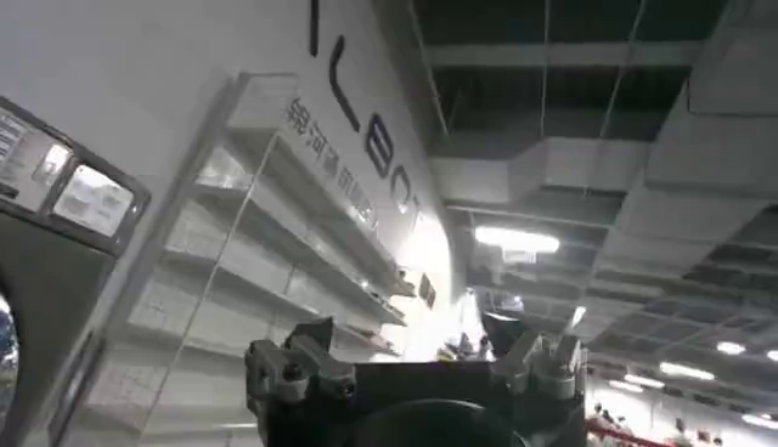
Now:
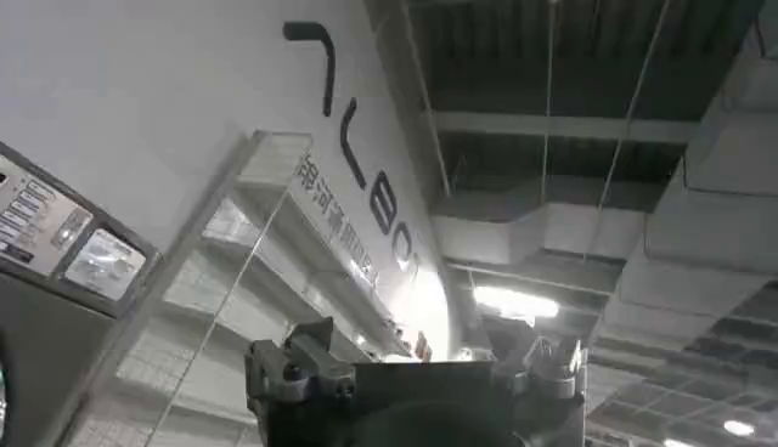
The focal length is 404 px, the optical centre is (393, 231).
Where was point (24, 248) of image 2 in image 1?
[8, 183]
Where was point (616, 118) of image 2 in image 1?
[618, 43]
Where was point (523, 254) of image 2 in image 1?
[523, 192]
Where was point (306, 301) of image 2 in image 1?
[308, 246]
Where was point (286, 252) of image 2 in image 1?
[283, 198]
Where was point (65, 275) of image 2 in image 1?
[53, 211]
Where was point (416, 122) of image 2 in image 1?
[408, 58]
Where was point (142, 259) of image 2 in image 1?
[130, 196]
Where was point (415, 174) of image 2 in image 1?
[410, 114]
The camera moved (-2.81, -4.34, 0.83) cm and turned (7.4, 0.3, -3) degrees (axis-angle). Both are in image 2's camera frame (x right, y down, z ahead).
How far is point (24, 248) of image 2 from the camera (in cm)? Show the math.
In image 1: (8, 183)
Lens distortion: small
Without the rotation = (8, 183) rotated by (-7.4, -0.3, 3) degrees = (10, 215)
Disparity in y = 215 - 248 = -33 px
Pixels from centre = 215 - 231 = -16 px
Depth = (focal length · move down - pixels from centre · move ahead) / disparity = (404 · (-4.34) - (-16) · 0.83) / (-33) = (-1753.36 - (-13.28)) / (-33) = -1740.08 / (-33) = 52.7 cm
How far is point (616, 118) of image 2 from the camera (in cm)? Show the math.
In image 1: (618, 43)
Lens distortion: small
Without the rotation = (618, 43) rotated by (-7.4, -0.3, 3) degrees = (612, 115)
Disparity in x = 612 - 616 = -4 px, too small to triangulate
Depth by eye ≈ 358.3 cm
